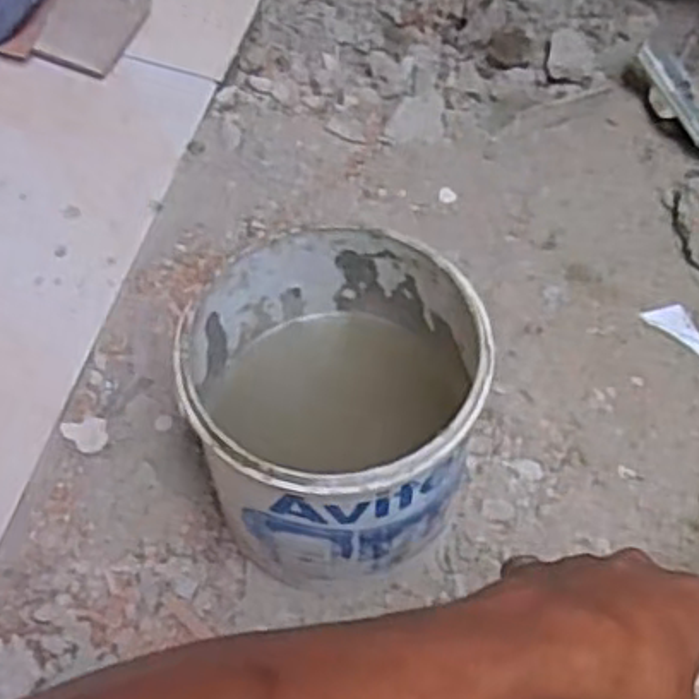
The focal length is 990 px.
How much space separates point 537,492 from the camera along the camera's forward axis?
726mm

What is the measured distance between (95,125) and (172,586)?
15.65 inches

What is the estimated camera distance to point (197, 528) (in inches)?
27.93

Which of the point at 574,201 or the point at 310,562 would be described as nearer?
the point at 310,562

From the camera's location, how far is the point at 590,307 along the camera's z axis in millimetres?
791

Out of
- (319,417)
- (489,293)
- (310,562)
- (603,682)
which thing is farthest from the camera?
(489,293)

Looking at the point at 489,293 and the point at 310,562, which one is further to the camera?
the point at 489,293

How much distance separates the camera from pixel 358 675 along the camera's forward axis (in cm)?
27.4

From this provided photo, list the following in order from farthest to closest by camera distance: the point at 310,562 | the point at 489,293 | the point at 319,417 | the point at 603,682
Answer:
1. the point at 489,293
2. the point at 319,417
3. the point at 310,562
4. the point at 603,682

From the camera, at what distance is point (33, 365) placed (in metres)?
0.745

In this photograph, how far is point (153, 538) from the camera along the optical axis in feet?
2.306

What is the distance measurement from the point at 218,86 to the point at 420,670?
2.232ft

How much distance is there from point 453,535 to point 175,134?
40.8cm

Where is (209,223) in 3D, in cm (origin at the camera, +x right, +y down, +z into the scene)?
(-11.6, -10.4, 81.7)

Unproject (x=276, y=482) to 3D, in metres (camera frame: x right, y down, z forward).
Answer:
(-0.040, 0.072, 0.537)

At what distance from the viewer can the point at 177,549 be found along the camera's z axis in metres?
0.702

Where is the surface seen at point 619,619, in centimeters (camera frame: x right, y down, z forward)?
(9.3, 9.3, 35.1)

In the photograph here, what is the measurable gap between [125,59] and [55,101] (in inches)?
2.89

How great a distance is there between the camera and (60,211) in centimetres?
79.9

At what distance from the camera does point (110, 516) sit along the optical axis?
2.322 ft

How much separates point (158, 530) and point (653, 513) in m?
0.350

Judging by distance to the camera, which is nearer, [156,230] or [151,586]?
[151,586]

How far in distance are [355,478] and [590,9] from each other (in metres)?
0.601
